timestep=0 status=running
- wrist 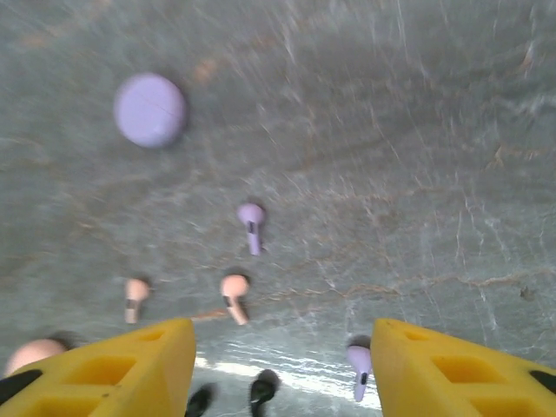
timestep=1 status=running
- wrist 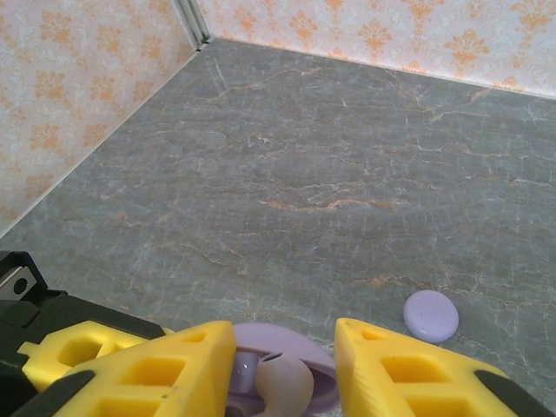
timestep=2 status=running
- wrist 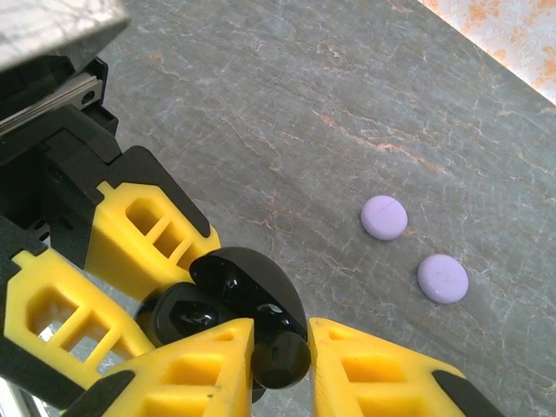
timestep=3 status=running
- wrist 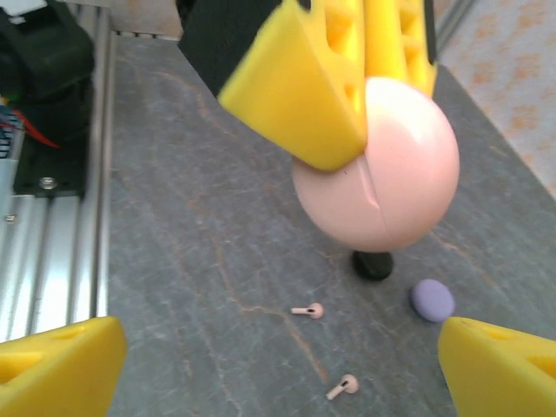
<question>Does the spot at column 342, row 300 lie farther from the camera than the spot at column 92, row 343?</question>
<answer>yep</answer>
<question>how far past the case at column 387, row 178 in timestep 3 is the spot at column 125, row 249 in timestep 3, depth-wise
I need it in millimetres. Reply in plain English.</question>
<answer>Close to 267mm.</answer>
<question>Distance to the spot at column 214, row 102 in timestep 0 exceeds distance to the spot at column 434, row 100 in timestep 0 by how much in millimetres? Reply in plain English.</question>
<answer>38mm more distance.</answer>
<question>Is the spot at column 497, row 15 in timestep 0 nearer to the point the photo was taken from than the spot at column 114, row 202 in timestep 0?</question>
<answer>yep</answer>
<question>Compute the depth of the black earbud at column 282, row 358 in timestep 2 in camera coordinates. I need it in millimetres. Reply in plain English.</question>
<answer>The black earbud at column 282, row 358 in timestep 2 sits about 82mm away.</answer>
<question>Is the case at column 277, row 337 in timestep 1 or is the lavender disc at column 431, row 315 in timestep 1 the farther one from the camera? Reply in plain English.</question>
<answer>I think the lavender disc.</answer>
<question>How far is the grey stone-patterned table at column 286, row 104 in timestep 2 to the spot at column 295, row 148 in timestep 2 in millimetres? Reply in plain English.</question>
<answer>Straight line: 68mm.</answer>
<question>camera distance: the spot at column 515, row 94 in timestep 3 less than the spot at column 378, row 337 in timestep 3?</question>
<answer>nope</answer>
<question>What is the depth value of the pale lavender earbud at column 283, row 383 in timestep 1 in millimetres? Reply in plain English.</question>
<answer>The camera is 90mm from the pale lavender earbud at column 283, row 383 in timestep 1.</answer>
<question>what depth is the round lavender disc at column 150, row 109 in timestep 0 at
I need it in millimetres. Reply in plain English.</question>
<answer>It's 224mm away.</answer>
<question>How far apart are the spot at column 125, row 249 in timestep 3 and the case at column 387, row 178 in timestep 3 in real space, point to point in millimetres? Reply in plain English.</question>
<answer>It's about 332mm.</answer>
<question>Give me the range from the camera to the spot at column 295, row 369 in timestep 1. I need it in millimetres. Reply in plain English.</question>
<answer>Looks like 92mm.</answer>
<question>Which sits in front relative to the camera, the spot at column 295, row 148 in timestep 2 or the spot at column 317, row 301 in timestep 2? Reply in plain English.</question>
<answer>The spot at column 317, row 301 in timestep 2, by the look of it.</answer>
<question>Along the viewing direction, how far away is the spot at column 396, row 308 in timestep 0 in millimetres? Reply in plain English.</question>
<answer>I'd say 198mm.</answer>
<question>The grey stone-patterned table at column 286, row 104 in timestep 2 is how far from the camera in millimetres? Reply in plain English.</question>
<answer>Somewhere near 434mm.</answer>
